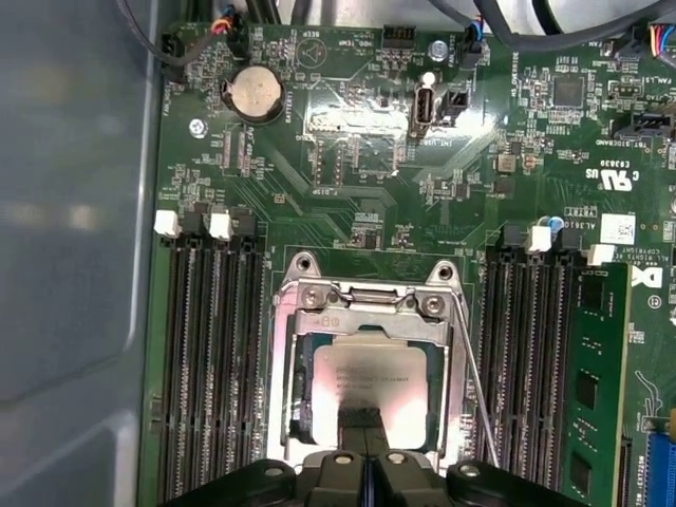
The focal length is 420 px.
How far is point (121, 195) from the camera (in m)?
0.151
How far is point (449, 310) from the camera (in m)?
0.160
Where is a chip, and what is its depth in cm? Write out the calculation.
Pixel: (568, 89)
Opposite edges: (568, 77), (568, 107)
Apparent size = 107 - 77 = 30 px
Physical size: about 1.2 cm
Distance from the camera = focal length * physical size / apparent size = 420 * 1.2 / 30 = 16.8 cm
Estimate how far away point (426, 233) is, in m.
0.165
